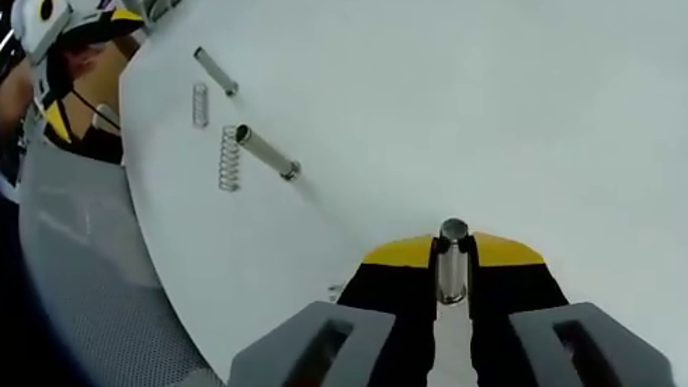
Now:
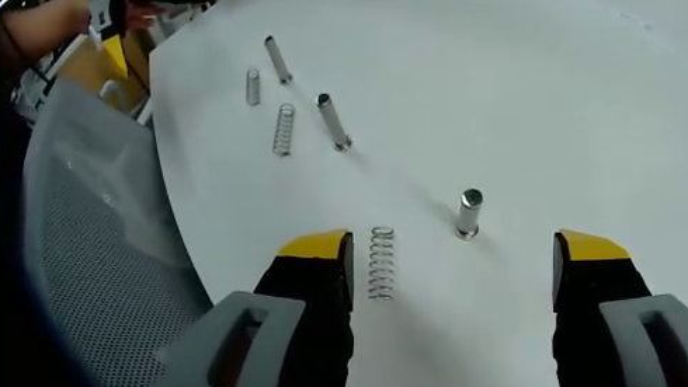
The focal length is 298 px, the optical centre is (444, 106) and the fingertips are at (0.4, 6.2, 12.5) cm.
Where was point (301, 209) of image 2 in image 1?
[257, 249]
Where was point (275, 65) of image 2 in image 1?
[215, 77]
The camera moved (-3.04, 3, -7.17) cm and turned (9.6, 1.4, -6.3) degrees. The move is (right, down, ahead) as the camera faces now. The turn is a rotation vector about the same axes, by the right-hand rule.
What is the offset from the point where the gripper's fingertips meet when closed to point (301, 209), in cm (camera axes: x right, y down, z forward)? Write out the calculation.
Same point in image 1: (257, 249)
Lens distortion: too large to triangulate
Depth by eye ≈ 20.3 cm
Right of the camera ≈ -11.1 cm
Down from the camera ≈ 8.1 cm
Offset = (right, down, depth) - fingertips = (-11.1, 8.1, 20.3) - (0.4, 6.2, 12.5) = (-11.5, 1.9, 7.8) cm
If I closed now, would that point be between the fingertips? no
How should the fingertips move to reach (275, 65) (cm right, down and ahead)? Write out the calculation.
Same point in image 1: (215, 77)
Lens distortion: too large to triangulate
Depth by eye ≈ 28.0 cm
Right of the camera ≈ -18.0 cm
Down from the camera ≈ -4.4 cm
Offset = (right, down, depth) - fingertips = (-18.0, -4.4, 28.0) - (0.4, 6.2, 12.5) = (-18.4, -10.6, 15.5) cm
If I closed now, would that point be between the fingertips? no
